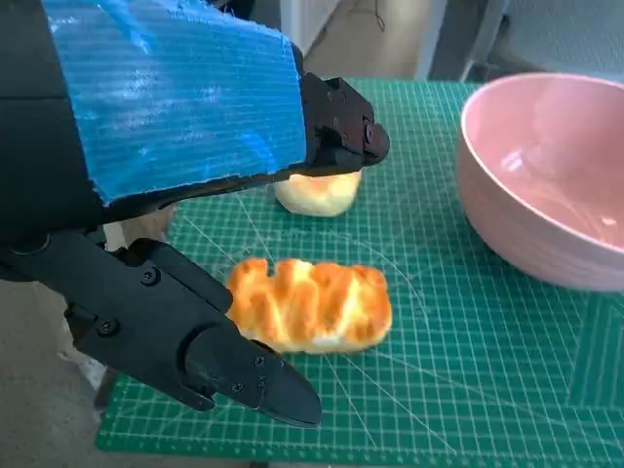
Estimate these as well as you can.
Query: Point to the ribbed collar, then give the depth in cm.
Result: This photo doesn't show any ribbed collar.
Query: Where in the image do you see the bowl, and how far from the camera (in cm)?
Result: (x=546, y=175), 34.7 cm
Query: What depth does the camera see the braided bread at?
Result: 23.6 cm
